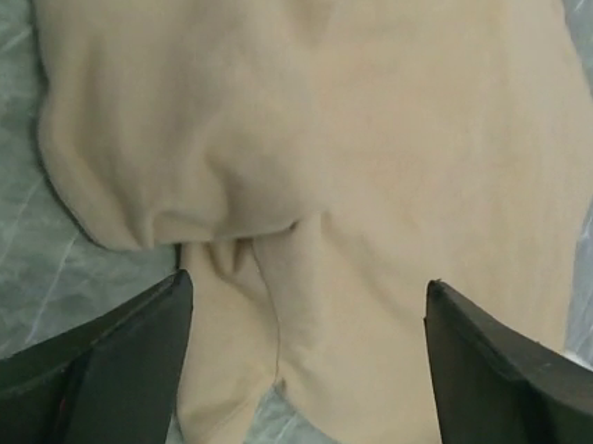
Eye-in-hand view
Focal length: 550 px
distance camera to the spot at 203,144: 252 mm
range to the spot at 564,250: 623 mm
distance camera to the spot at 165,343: 126 mm
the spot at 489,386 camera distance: 87 mm
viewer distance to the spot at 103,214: 240 mm
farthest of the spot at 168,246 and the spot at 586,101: the spot at 586,101
